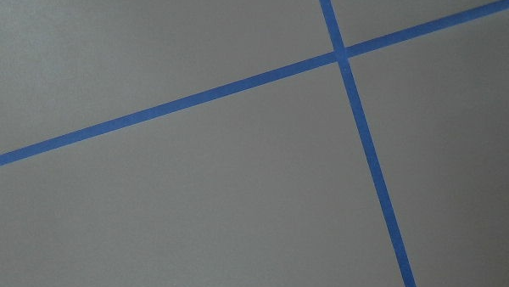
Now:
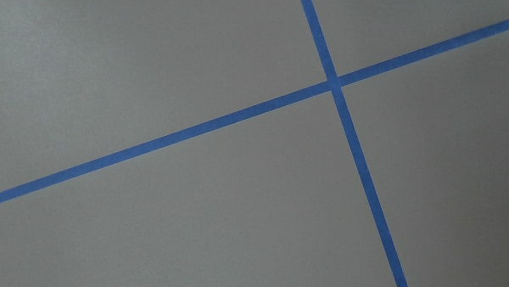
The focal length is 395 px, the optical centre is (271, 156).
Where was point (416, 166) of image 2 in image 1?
[422, 142]
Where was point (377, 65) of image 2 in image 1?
[386, 37]
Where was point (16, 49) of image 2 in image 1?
[10, 9]
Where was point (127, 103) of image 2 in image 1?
[126, 68]
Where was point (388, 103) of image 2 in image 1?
[396, 76]
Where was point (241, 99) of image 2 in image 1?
[244, 68]
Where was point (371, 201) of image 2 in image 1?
[375, 177]
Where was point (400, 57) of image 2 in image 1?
[410, 29]
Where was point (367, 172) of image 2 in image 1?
[372, 147]
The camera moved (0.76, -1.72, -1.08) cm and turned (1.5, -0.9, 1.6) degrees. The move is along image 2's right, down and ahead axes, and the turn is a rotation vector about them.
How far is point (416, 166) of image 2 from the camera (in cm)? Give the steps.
In image 1: (422, 142)
Lens distortion: small
Corrected for the turn = (422, 142) rotated by (-1.5, 0.9, -1.6) degrees = (429, 148)
Disparity in y = 148 - 166 = -18 px
Pixels from centre = 148 - 156 = -8 px
Depth = (focal length · move down - pixels from centre · move ahead) / disparity = (395 · (-1.72) - (-8) · (-1.08)) / (-18) = (-679.4 - 8.64) / (-18) = -688.04 / (-18) = 38.2 cm
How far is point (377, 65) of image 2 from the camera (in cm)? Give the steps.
In image 1: (386, 37)
Lens distortion: small
Corrected for the turn = (386, 37) rotated by (-1.5, 0.9, -1.6) degrees = (389, 44)
Disparity in y = 44 - 65 = -21 px
Pixels from centre = 44 - 156 = -112 px
Depth = (focal length · move down - pixels from centre · move ahead) / disparity = (395 · (-1.72) - (-112) · (-1.08)) / (-21) = (-679.4 - 120.96) / (-21) = -800.36 / (-21) = 38.1 cm
